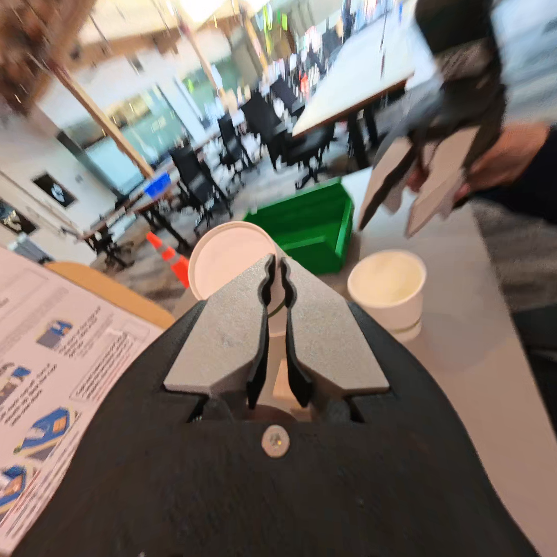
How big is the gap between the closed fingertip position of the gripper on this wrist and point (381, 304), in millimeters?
177

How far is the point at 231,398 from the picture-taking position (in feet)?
0.22

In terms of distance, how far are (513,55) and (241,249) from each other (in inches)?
156.06

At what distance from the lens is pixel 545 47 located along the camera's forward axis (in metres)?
2.19

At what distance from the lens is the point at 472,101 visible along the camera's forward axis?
0.20m

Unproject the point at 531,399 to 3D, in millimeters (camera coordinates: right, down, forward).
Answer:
(259, 124, 240)

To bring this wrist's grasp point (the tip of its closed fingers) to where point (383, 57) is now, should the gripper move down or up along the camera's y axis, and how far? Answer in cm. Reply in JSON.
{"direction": "up", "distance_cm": 169.5}

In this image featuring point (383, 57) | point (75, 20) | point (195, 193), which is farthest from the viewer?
point (75, 20)

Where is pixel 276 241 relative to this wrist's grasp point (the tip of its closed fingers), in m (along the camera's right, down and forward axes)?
(-0.005, -0.096, 0.542)

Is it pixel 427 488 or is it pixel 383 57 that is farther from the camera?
pixel 383 57

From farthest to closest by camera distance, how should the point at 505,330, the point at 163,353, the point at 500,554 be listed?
the point at 505,330 > the point at 163,353 > the point at 500,554

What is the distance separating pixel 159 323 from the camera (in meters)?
0.43

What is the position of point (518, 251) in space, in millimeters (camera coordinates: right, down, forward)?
(1129, -126, 1099)

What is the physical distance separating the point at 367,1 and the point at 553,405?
6397mm

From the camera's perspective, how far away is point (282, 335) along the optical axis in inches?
17.63

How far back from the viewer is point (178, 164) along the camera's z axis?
2673 millimetres

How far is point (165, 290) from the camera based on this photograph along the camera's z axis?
8.899 feet

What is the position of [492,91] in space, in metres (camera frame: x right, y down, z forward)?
(0.180, -0.158, 0.197)

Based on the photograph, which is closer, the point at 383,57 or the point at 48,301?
the point at 48,301

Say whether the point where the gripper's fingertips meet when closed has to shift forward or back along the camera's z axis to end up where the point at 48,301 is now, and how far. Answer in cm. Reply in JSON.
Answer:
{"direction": "forward", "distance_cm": 19.8}

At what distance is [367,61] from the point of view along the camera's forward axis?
1.99m

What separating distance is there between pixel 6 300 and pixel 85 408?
0.18 meters

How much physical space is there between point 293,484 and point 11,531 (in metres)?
0.45

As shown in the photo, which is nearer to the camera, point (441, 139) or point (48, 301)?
point (441, 139)

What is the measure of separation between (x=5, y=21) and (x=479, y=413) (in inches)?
268.78

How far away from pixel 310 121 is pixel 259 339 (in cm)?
186.2

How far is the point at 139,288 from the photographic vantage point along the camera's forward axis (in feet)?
10.45
